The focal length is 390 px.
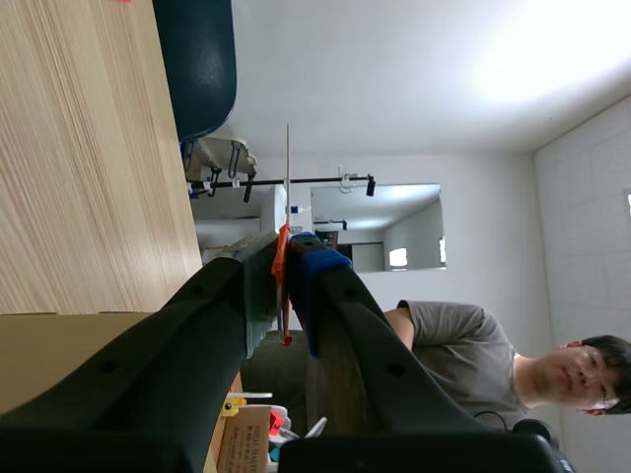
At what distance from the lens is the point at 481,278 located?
8.294 feet

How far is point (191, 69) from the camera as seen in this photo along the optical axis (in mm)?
494

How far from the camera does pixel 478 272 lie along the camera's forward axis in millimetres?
2531

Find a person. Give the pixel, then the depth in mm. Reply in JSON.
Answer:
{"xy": [464, 355], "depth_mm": 965}

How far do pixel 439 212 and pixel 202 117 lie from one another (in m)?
2.285

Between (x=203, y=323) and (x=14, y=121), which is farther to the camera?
(x=14, y=121)

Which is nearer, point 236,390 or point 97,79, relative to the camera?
point 97,79

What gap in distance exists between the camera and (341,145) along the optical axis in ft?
7.792

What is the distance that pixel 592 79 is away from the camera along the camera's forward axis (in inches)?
65.69

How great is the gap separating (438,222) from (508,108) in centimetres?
87.5

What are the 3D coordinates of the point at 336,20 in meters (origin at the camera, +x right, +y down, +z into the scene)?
(0.050, -0.707, 1.264)

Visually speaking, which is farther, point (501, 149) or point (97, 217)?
point (501, 149)

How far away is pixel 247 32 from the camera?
51.20 inches

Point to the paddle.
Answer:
(288, 168)

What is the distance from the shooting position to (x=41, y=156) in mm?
242

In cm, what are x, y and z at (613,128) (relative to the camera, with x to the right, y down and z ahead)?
(146.3, -52.9, 190.6)

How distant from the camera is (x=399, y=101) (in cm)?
184.9

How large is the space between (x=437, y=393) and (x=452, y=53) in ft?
5.402

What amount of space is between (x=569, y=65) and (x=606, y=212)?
0.855m
